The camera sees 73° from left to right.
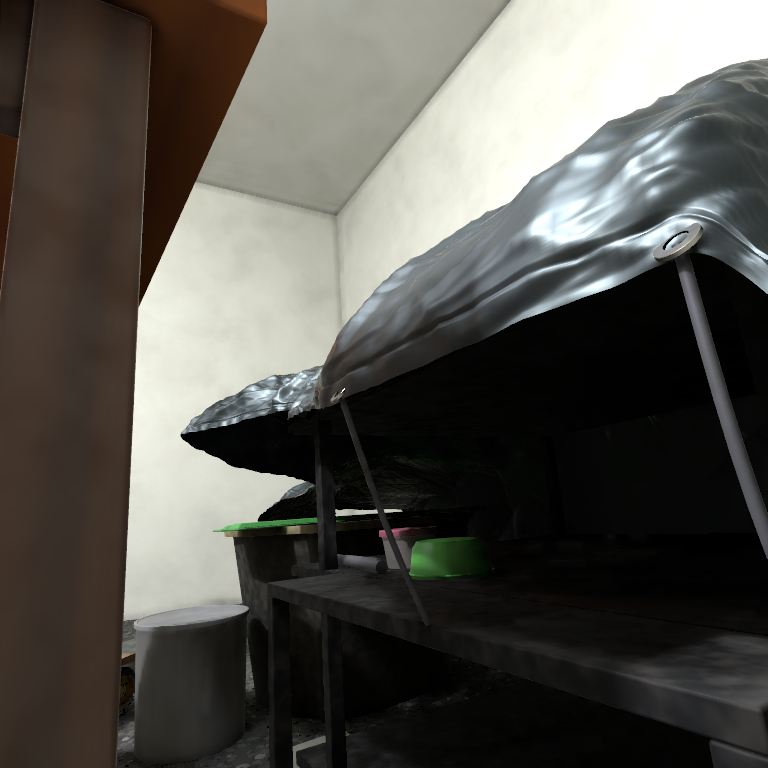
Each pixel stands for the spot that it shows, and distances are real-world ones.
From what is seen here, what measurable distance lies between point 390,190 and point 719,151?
3.024 meters

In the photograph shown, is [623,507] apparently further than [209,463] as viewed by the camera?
No

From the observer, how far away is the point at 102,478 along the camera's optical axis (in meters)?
0.197

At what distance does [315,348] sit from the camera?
11.007 ft

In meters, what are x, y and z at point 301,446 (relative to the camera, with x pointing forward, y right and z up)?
(1.148, -0.184, -0.139)

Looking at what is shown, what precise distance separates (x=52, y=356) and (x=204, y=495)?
280.3 cm

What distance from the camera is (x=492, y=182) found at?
2.240 metres

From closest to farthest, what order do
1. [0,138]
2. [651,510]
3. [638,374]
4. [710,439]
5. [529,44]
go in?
1. [0,138]
2. [638,374]
3. [710,439]
4. [651,510]
5. [529,44]

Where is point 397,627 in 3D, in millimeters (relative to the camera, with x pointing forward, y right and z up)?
(414, 11, -195)

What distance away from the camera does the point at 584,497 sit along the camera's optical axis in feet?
4.325

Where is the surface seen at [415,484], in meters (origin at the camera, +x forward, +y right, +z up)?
(1.698, 0.104, -0.331)

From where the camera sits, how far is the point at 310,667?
1104 mm

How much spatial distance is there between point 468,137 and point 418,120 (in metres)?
0.529

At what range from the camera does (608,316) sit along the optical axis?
0.470 m

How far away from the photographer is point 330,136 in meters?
2.923

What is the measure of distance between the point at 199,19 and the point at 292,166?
3143 millimetres

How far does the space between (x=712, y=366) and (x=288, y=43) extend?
2.700m

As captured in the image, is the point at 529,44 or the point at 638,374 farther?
the point at 529,44

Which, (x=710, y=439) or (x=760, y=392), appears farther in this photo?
(x=710, y=439)

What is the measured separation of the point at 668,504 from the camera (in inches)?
44.56

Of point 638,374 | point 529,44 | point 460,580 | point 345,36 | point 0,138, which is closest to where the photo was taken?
point 0,138

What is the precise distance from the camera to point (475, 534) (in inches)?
66.58

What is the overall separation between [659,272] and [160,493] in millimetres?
2765
